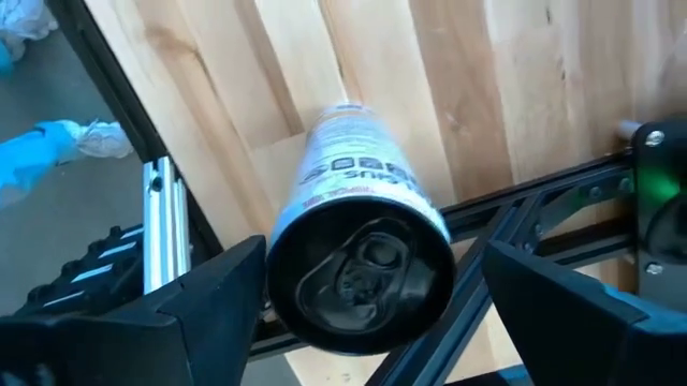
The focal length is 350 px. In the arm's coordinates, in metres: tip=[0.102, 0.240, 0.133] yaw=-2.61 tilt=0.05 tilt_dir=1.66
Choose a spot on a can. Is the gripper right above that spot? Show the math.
Can: at (361, 267)
Spot straight below the gripper: (384, 251)
Error right in the picture: about -0.007 m
Error up in the picture: about 0.002 m
Picture right, in the arm's axes = (cos(yaw), sin(yaw)) = (cos(-2.61), sin(-2.61)) = (-0.862, -0.507)
Picture up, in the arm's axes = (-sin(yaw), cos(yaw)) = (0.507, -0.862)
Move = error right * picture right + error up * picture up = -0.007 * (-0.862, -0.507) + 0.002 * (0.507, -0.862) = (0.007, 0.002) m
New position = tip + move = (0.102, 0.240) + (0.007, 0.002) = (0.109, 0.242) m
Distance to move = sqrt(0.007^2 + 0.002^2) = 0.007 m
Lined up (within 0.02 m)? 0.007 < 0.02, so yes
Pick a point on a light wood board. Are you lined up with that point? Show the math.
Light wood board: at (501, 82)
Spot straight below the gripper: (384, 251)
Error right in the picture: about 0.085 m
Error up in the picture: about 0.037 m
Picture right, in the arm's axes = (cos(yaw), sin(yaw)) = (cos(-2.61), sin(-2.61)) = (-0.862, -0.507)
Picture up, in the arm's axes = (-sin(yaw), cos(yaw)) = (0.507, -0.862)
Move = error right * picture right + error up * picture up = 0.085 * (-0.862, -0.507) + 0.037 * (0.507, -0.862) = (-0.055, -0.075) m
New position = tip + move = (0.102, 0.240) + (-0.055, -0.075) = (0.047, 0.165) m
Distance to move = sqrt((-0.055)^2 + (-0.075)^2) = 0.093 m
Lined up (within 0.02 m)? 0.093 >= 0.02, so no
